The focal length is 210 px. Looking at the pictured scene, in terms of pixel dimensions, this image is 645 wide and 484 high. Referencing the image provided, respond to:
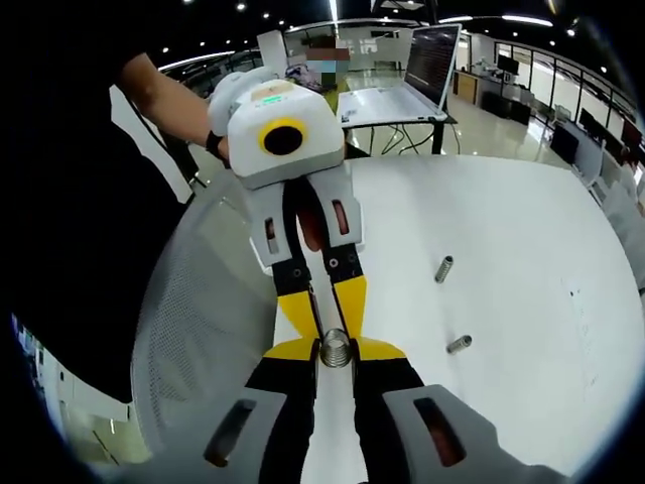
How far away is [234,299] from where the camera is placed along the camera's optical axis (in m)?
0.338

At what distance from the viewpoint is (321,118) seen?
0.103 metres

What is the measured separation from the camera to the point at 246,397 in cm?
5.2

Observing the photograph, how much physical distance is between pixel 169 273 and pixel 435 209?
18.92 inches

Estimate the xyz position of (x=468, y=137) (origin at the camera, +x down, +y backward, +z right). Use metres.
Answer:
(-1.456, -2.150, 1.820)

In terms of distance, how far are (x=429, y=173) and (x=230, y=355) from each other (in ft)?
1.923

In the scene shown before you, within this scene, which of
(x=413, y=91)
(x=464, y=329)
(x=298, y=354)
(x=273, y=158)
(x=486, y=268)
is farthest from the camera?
(x=413, y=91)

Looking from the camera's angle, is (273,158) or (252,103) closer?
(252,103)

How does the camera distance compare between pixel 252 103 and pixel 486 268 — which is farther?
pixel 486 268

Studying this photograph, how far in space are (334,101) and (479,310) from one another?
1015 mm

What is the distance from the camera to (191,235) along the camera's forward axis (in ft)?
0.877

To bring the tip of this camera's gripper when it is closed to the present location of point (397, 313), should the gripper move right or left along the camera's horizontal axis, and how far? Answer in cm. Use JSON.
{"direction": "right", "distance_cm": 9.1}

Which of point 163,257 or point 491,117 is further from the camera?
point 491,117

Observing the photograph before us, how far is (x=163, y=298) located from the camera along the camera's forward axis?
0.684 ft

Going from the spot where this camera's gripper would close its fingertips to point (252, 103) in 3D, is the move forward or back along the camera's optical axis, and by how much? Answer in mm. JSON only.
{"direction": "back", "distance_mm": 32}

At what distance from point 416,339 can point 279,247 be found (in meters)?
0.232

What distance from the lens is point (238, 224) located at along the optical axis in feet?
1.178

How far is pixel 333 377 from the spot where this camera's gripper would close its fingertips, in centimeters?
16.4

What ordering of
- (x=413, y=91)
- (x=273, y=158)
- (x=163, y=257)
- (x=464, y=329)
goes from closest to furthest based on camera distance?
1. (x=273, y=158)
2. (x=163, y=257)
3. (x=464, y=329)
4. (x=413, y=91)

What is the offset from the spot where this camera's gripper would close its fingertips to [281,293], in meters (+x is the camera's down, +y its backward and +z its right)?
(-0.032, -0.006, -0.036)

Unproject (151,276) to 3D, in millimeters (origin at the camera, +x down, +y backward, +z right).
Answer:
(38, -199, -229)

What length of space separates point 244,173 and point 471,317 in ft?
1.098

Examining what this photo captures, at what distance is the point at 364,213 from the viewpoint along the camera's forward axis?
42.2 cm

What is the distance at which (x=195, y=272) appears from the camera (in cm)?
27.0

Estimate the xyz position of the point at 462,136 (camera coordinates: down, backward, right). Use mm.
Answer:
(-1460, -2170, 1728)

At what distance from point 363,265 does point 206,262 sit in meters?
0.254

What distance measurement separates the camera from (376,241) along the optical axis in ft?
1.224
